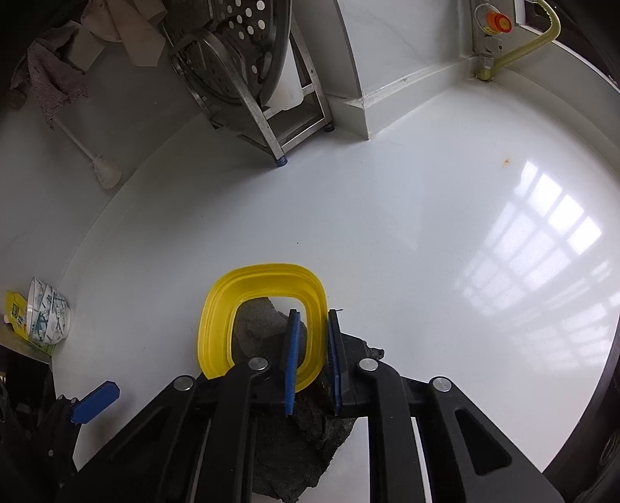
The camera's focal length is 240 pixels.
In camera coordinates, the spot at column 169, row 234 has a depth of 244 mm.
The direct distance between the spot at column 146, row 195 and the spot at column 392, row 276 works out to 387 mm.
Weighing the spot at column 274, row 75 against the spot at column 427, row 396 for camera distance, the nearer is the spot at column 427, row 396.
